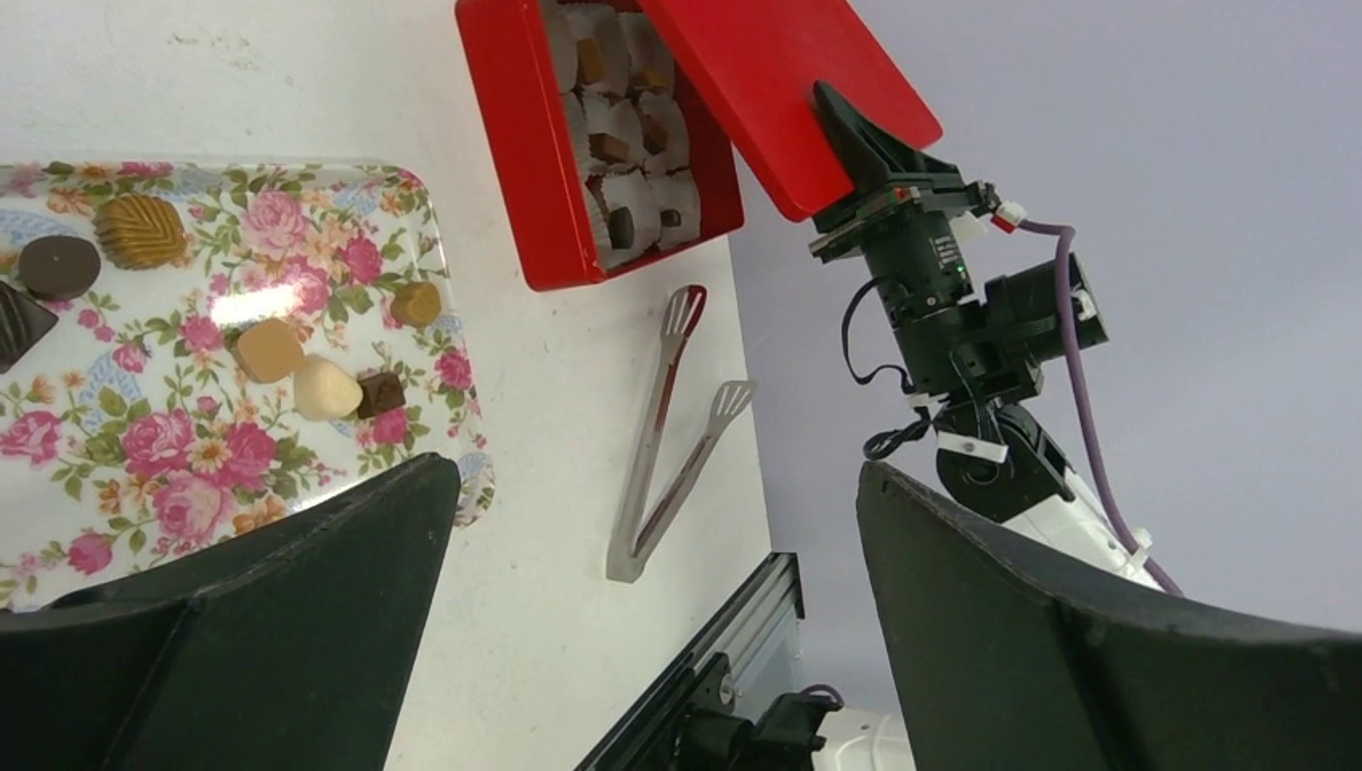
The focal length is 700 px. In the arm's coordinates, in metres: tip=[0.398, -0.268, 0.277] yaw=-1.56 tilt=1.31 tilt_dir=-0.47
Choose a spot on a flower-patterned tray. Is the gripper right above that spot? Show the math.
Flower-patterned tray: at (163, 453)
Where the gripper would land: (113, 478)
Error right in the image ≈ 0.016 m
Error up in the image ≈ 0.011 m
Image right, in the arm's axes = (cos(yaw), sin(yaw)) = (cos(-1.56), sin(-1.56)) = (0.011, -1.000)
Image up, in the arm's axes = (-sin(yaw), cos(yaw)) = (1.000, 0.011)
Move = error right · image right + error up · image up = 0.016 · (0.011, -1.000) + 0.011 · (1.000, 0.011) = (0.011, -0.016) m
Target = tip + move = (0.398, -0.268) + (0.011, -0.016) = (0.409, -0.284) m
Distance to move = √(0.011² + (-0.016)²) = 0.019 m
Lined up (within 0.02 m)? 0.019 < 0.02, so yes
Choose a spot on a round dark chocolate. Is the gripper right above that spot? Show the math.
Round dark chocolate: at (58, 257)
Where the gripper would land: (113, 478)
Error right in the image ≈ -0.032 m
Error up in the image ≈ 0.080 m
Image right, in the arm's axes = (cos(yaw), sin(yaw)) = (cos(-1.56), sin(-1.56)) = (0.011, -1.000)
Image up, in the arm's axes = (-sin(yaw), cos(yaw)) = (1.000, 0.011)
Move = error right · image right + error up · image up = -0.032 · (0.011, -1.000) + 0.080 · (1.000, 0.011) = (0.080, 0.033) m
Target = tip + move = (0.398, -0.268) + (0.080, 0.033) = (0.478, -0.235) m
Distance to move = √(0.080² + 0.033²) = 0.087 m
Lined up (within 0.02 m)? 0.087 ≥ 0.02, so no
